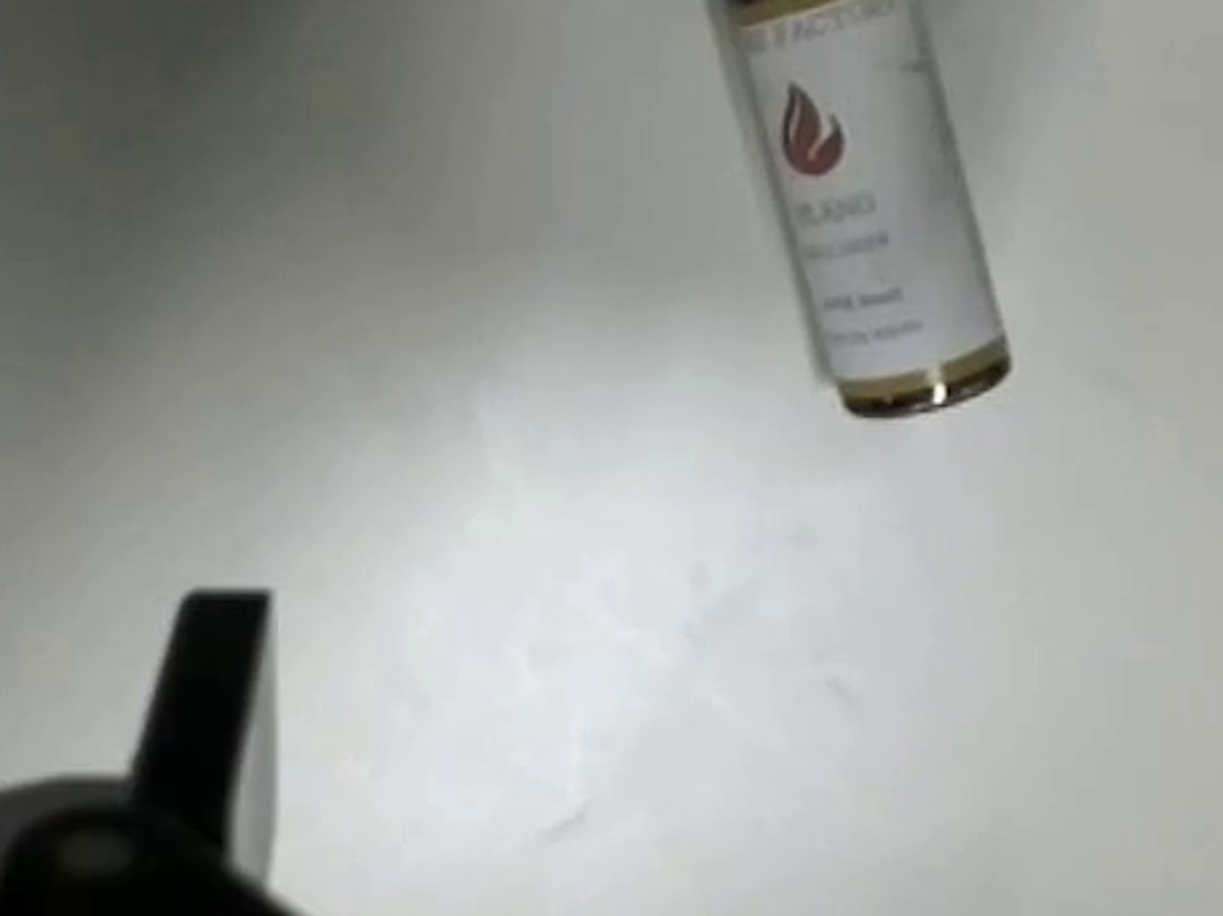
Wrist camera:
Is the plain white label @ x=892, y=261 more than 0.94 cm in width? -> yes
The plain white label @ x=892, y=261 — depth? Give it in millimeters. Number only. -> 260
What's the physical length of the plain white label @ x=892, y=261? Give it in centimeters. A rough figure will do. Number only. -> 5
